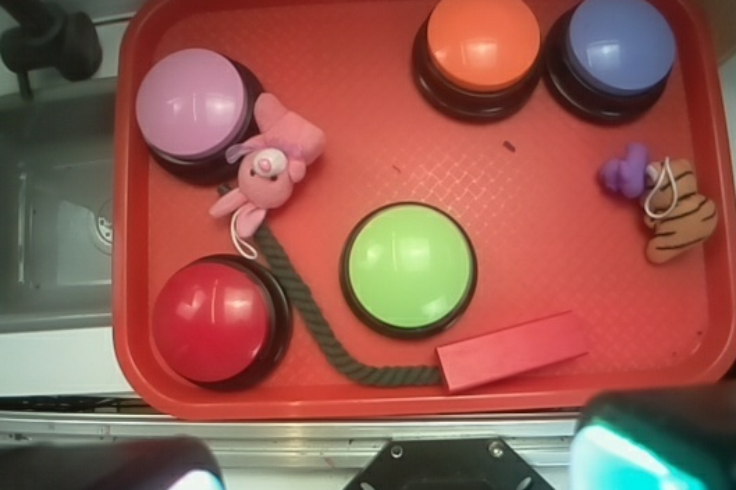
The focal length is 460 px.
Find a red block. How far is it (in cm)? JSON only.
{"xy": [512, 352], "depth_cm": 28.5}
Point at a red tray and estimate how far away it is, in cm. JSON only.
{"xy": [134, 210], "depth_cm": 29.4}
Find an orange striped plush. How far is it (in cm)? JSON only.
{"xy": [678, 210], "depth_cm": 27.8}
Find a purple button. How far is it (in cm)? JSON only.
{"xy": [619, 45], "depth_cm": 28.3}
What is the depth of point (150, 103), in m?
0.28
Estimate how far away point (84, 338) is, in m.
0.30
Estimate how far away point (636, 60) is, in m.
0.28
